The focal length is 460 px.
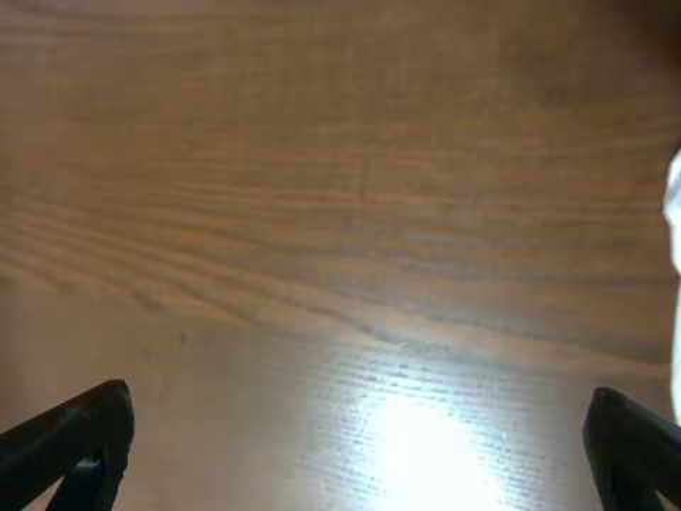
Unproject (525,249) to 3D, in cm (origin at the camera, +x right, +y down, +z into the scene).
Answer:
(9.4, -0.3, 23.0)

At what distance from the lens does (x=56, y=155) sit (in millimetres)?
368

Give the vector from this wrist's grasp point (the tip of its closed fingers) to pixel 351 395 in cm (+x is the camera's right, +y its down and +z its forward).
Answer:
(0.3, 5.0, 18.3)

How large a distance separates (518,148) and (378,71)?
0.288ft

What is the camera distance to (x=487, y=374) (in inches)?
9.57

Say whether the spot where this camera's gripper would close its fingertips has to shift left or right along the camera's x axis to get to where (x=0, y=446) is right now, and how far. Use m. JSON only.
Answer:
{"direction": "left", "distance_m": 0.052}

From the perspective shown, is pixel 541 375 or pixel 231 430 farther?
pixel 231 430

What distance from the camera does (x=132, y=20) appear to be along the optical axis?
323 mm

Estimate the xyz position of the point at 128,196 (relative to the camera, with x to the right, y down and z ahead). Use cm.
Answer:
(-15.4, -4.3, 34.0)

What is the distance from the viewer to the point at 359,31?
256 mm

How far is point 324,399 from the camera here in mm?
287

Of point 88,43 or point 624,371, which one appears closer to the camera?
point 624,371

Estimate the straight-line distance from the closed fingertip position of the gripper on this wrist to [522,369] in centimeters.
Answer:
17.0

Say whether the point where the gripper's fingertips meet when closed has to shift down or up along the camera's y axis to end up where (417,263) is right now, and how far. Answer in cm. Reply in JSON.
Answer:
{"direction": "up", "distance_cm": 3.0}

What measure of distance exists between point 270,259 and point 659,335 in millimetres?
214

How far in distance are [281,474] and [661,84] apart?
0.31 metres

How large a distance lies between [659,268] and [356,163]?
6.33 inches

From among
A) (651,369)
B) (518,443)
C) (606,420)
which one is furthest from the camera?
(518,443)

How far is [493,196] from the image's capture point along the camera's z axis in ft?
0.77

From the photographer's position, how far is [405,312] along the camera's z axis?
260mm

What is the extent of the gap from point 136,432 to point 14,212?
212 millimetres

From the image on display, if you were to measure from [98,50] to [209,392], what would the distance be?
0.26 m

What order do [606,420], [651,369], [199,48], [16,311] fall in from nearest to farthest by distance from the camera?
[606,420]
[651,369]
[199,48]
[16,311]

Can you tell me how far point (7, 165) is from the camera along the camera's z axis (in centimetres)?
39.3

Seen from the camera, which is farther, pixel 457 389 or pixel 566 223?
pixel 457 389

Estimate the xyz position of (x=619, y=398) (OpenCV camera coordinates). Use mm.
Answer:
(53, 27, 85)

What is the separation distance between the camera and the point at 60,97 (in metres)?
0.36
